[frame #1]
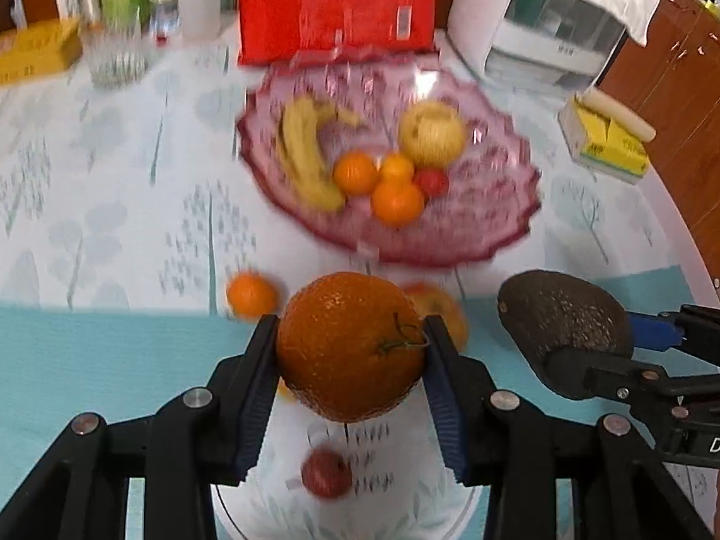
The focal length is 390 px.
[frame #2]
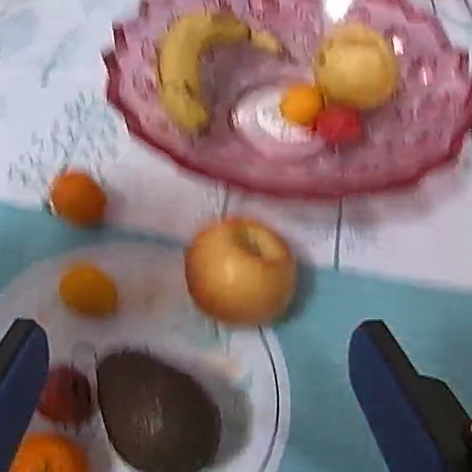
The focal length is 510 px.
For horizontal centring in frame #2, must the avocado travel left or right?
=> Right
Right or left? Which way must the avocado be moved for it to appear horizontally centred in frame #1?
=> Left
